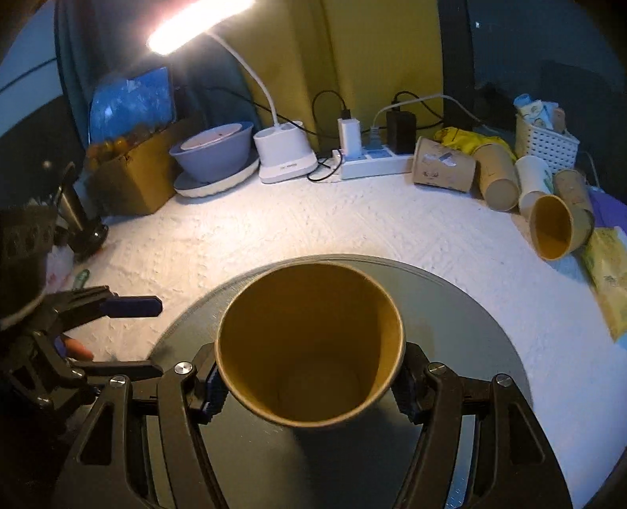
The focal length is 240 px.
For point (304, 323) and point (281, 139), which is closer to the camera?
point (304, 323)

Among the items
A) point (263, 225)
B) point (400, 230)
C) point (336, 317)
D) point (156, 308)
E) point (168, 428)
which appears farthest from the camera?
point (263, 225)

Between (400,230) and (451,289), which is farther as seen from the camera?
(400,230)

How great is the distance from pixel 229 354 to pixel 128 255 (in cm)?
33.5

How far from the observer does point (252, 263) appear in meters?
0.250

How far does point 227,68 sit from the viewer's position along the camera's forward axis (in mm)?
325

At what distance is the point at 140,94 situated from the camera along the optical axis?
328mm

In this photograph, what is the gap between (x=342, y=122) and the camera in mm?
325

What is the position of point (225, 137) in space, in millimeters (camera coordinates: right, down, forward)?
(-142, -189, 341)

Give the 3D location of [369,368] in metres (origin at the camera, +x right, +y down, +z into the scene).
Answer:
(0.029, 0.060, 0.116)

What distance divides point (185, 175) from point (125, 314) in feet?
1.145

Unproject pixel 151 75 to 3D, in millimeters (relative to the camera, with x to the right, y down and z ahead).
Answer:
(-356, -394, 333)

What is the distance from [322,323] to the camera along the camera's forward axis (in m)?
0.125

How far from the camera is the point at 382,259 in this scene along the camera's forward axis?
22.3 centimetres

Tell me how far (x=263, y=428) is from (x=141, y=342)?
0.507ft

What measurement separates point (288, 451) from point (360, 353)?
0.079m

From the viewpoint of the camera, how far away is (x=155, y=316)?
6.71 inches

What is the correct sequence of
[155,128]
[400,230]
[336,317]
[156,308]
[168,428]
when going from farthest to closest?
1. [155,128]
2. [400,230]
3. [156,308]
4. [336,317]
5. [168,428]

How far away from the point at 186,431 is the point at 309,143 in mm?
439

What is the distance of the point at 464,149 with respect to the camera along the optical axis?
28.5 centimetres

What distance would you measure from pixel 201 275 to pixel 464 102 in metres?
0.497

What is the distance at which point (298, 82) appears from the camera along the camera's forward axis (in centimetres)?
32.5

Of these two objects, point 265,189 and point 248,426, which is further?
point 265,189
